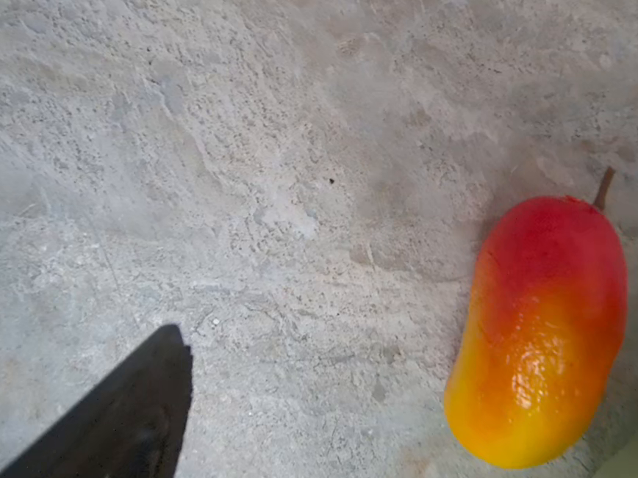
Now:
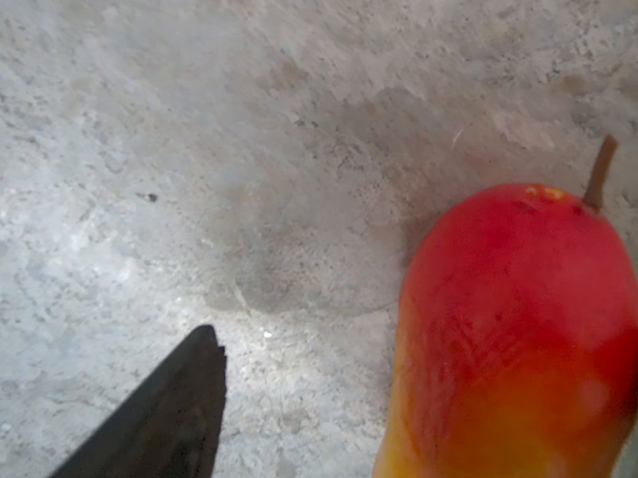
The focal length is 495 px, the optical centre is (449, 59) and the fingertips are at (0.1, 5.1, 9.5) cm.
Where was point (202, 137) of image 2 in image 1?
[366, 148]
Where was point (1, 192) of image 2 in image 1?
[251, 164]
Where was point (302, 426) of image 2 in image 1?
[394, 360]
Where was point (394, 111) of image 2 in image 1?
[477, 148]
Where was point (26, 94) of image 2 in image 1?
[277, 109]
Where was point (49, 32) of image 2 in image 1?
[296, 76]
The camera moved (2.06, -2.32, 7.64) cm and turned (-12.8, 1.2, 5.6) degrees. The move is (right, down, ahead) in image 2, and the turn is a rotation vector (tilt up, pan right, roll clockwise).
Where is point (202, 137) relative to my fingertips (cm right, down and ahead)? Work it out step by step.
In image 1: (366, 148)
Lens distortion: small
Corrected for the turn = (366, 148) rotated by (12.8, -1.2, -5.6) degrees = (360, 45)
Shift in x = 360 - 202 = 158 px
Pixels from centre = 360 - 449 = -89 px
Depth = (focal length * move right - pixels from centre * move ahead) / shift = (495 * 2.06 - (-89) * 7.64) / 158 = (1019.7 - (-679.96)) / 158 = 1699.66 / 158 = 10.8 cm
Right of the camera = (x - centre x) * depth / focal length = (202 - 449) * 10.8 / 495 = -5.4 cm
Down from the camera = (y - centre y) * depth / focal length = (137 - 59) * 10.8 / 495 = 1.7 cm
Offset = (right, down, depth) - fingertips = (-5.4, 1.7, 10.8) - (0.1, 5.1, 9.5) = (-5.5, -3.4, 1.3) cm
Between the fingers? no
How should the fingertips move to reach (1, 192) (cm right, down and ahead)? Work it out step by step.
In image 1: (251, 164)
Lens distortion: small
Corrected for the turn = (251, 164) rotated by (12.8, -1.2, -5.6) degrees = (250, 71)
Shift in x = 250 - 1 = 249 px
Pixels from centre = 250 - 449 = -199 px
Depth = (focal length * move right - pixels from centre * move ahead) / shift = (495 * 2.06 - (-199) * 7.64) / 249 = (1019.7 - (-1520.36)) / 249 = 2540.06 / 249 = 10.2 cm
Right of the camera ≈ -9.2 cm
Down from the camera ≈ 2.5 cm
Offset = (right, down, depth) - fingertips = (-9.2, 2.5, 10.2) - (0.1, 5.1, 9.5) = (-9.3, -2.6, 0.7) cm
Between the fingers? no
